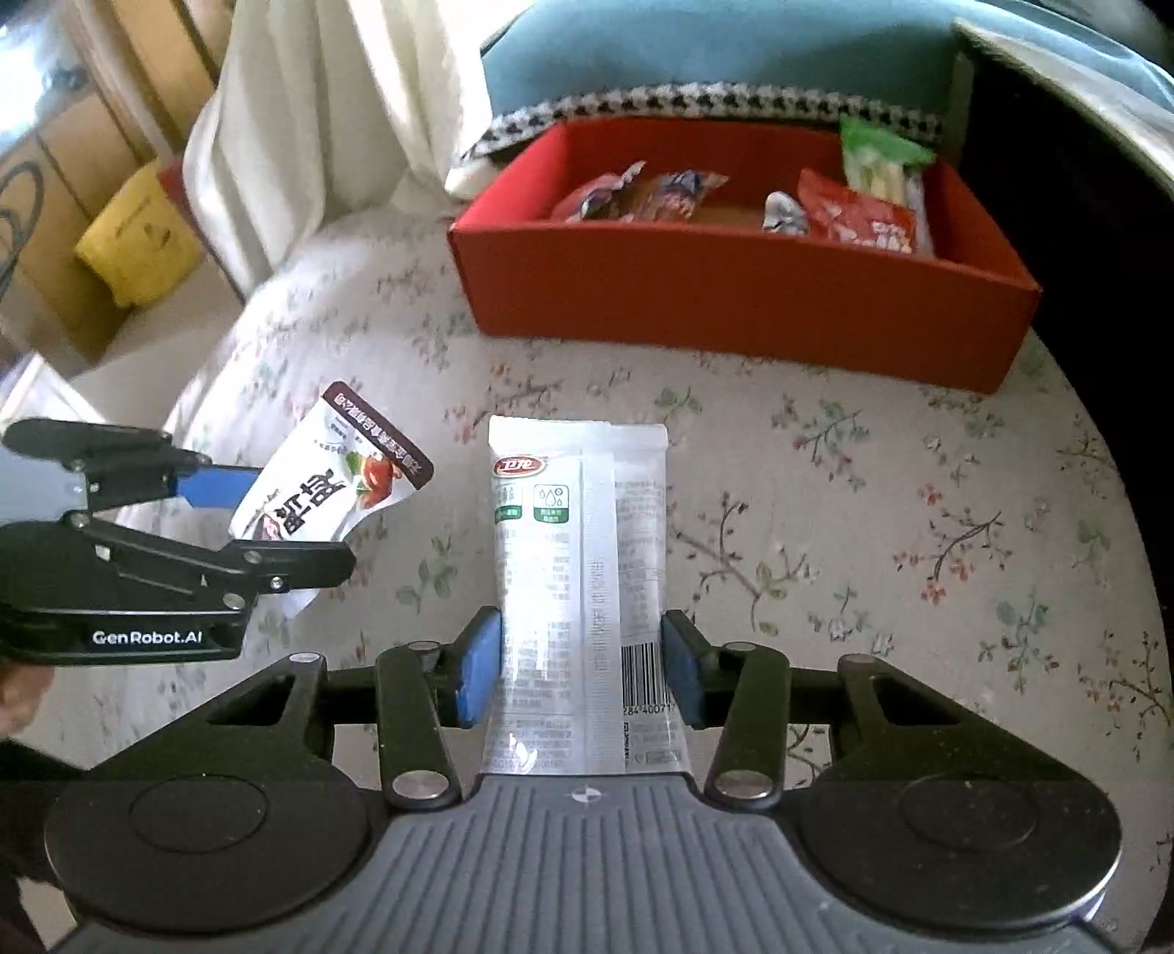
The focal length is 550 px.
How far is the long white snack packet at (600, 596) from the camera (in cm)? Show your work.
True span: about 4.4 cm
Edge pixels: (498, 595), (664, 598)
Span in the image = sqrt((664 - 498)^2 + (598 - 595)^2) = 166 px
Distance from the camera = focal length * true span / span in the image = 550 * 4.4 / 166 = 14.6 cm
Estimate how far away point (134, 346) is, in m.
1.091
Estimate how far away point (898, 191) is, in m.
0.264
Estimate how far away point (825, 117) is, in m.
0.297
